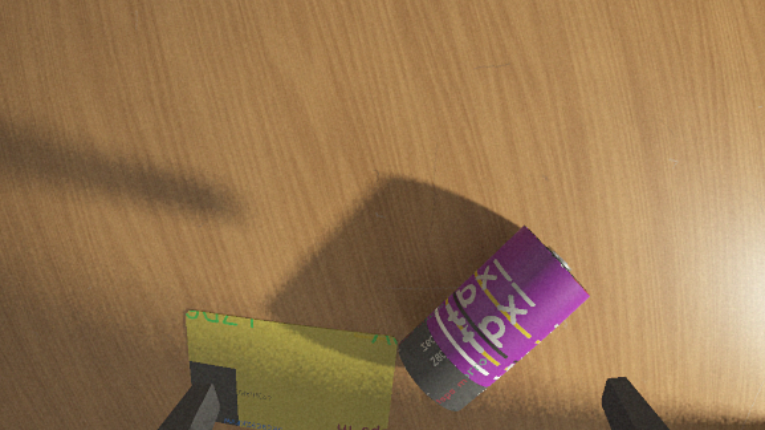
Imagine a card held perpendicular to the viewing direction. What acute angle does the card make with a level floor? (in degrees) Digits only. 13
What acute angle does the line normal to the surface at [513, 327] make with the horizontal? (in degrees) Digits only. 87
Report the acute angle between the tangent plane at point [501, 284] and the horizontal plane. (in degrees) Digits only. 48
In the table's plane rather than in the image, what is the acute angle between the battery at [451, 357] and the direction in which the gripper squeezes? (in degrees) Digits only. 45
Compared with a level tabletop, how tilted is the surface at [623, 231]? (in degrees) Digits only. 0
